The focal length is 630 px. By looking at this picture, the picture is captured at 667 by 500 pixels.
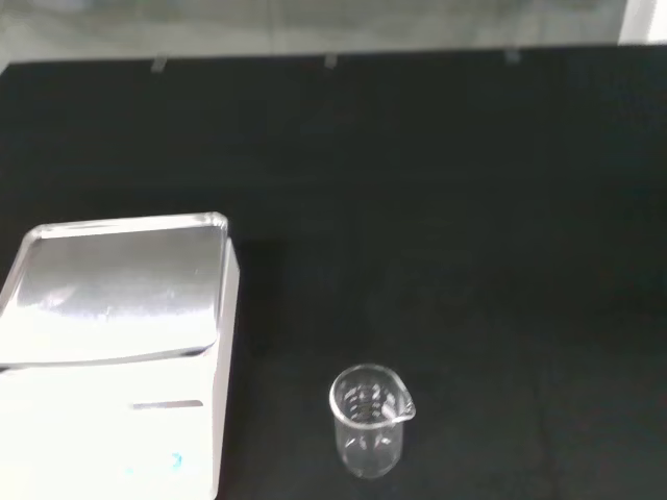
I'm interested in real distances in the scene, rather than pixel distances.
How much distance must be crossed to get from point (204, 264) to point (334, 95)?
407mm

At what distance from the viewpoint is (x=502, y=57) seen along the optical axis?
92.5 centimetres

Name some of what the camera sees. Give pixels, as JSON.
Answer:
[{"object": "beaker", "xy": [370, 419]}]

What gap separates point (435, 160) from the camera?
759 mm

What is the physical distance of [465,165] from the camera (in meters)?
0.750

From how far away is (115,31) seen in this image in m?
0.951

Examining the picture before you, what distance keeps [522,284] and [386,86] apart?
1.281ft

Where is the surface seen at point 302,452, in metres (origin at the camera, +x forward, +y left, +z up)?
(0.498, 0.026, -0.157)

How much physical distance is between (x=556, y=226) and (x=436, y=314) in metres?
0.179

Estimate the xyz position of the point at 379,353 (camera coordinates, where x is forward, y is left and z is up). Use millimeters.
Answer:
(562, -38, -91)

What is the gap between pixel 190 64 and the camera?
0.949 meters

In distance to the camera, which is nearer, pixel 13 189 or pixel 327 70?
pixel 13 189

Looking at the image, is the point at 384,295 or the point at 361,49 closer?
the point at 384,295

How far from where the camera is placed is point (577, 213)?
0.682 metres

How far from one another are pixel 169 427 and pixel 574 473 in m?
0.302

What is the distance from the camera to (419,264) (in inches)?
25.11

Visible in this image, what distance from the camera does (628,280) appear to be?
61.2 cm

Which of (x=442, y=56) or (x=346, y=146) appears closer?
(x=346, y=146)
